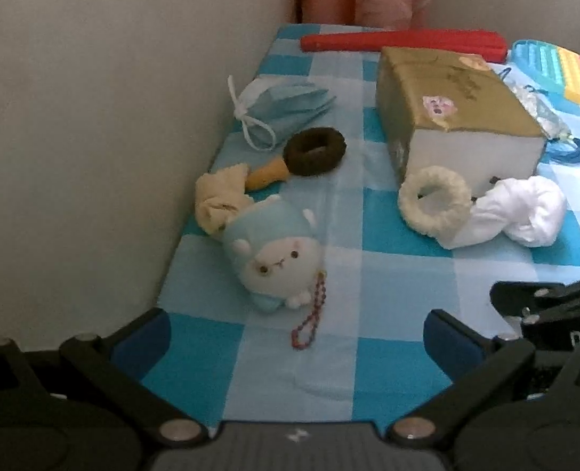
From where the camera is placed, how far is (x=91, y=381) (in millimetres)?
73

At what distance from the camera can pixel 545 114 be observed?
312mm

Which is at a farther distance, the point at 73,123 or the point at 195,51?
the point at 195,51

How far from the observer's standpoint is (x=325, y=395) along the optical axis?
16.9cm

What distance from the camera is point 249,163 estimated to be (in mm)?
288

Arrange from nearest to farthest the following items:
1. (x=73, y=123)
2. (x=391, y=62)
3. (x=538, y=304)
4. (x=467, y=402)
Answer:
(x=467, y=402), (x=73, y=123), (x=538, y=304), (x=391, y=62)

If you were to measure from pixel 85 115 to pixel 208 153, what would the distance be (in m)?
0.15

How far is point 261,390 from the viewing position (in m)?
0.17

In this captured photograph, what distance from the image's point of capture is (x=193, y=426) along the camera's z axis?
6.4 cm

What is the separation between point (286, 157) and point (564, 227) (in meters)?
0.21

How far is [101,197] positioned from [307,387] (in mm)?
122

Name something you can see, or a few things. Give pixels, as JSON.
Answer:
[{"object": "cream ring", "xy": [434, 200]}]

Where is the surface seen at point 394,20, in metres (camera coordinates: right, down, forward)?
(0.164, -0.336, 0.542)

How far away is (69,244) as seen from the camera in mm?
131

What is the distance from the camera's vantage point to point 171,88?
0.667 ft

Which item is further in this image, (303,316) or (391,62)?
(391,62)

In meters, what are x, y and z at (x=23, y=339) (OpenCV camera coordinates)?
(-0.087, 0.035, 0.106)

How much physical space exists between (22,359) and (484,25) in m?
1.34
